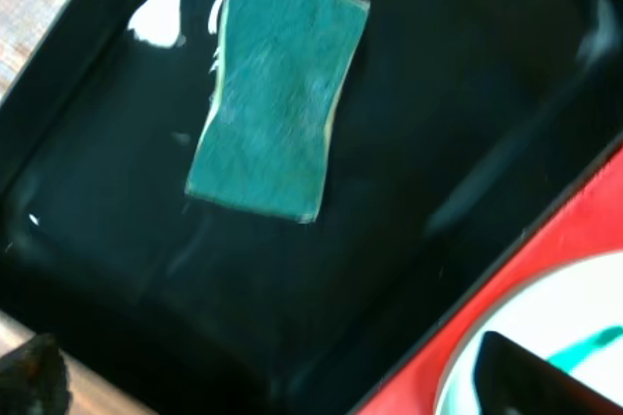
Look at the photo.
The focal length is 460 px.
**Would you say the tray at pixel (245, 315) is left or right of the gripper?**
I'm going with left.

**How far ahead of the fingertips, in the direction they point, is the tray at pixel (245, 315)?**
The tray at pixel (245, 315): 10.6 cm.

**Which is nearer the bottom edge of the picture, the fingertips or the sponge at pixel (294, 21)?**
The fingertips are nearer the bottom of the picture than the sponge at pixel (294, 21).

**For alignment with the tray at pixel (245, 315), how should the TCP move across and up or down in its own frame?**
Move 1.3 cm to the left and 7.9 cm down.

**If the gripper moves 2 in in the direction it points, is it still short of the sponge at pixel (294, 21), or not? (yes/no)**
Yes.

